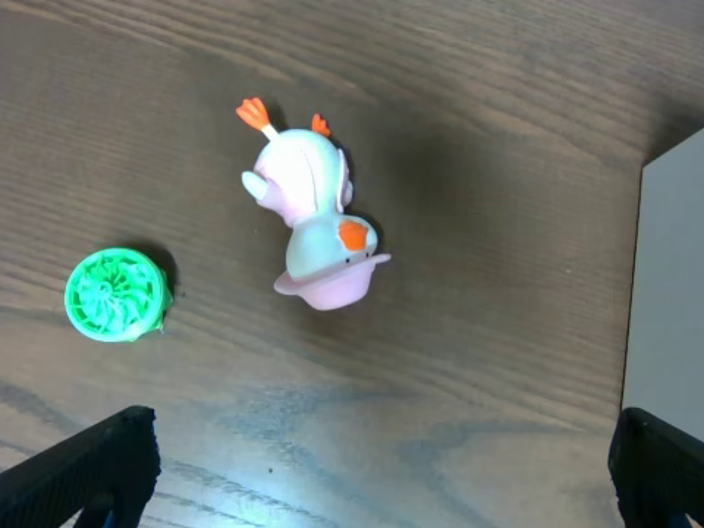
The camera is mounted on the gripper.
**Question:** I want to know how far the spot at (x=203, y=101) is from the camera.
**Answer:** Estimated at 322 millimetres.

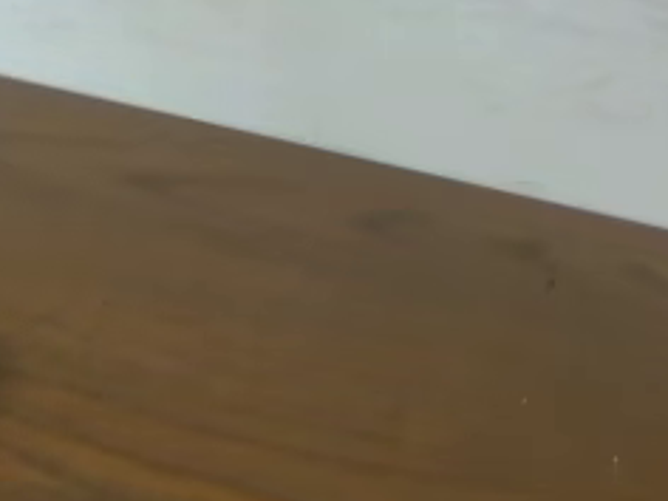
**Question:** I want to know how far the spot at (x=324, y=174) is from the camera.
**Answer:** Estimated at 581 millimetres.

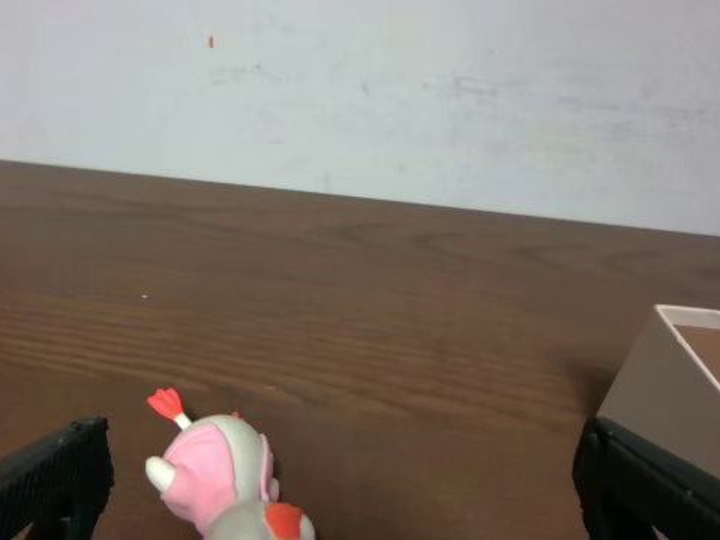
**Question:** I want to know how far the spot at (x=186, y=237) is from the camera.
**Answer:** Estimated at 489 millimetres.

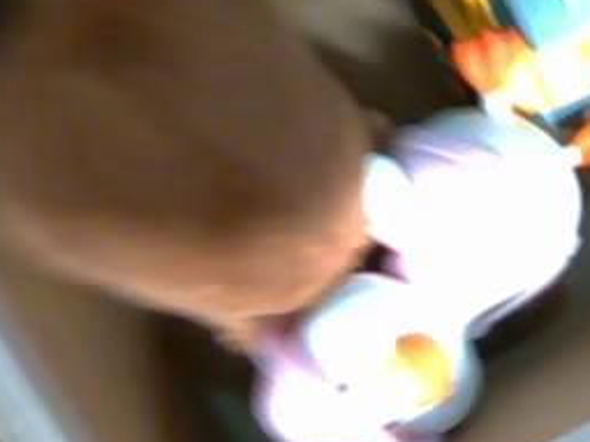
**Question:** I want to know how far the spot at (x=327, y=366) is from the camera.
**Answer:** Estimated at 179 millimetres.

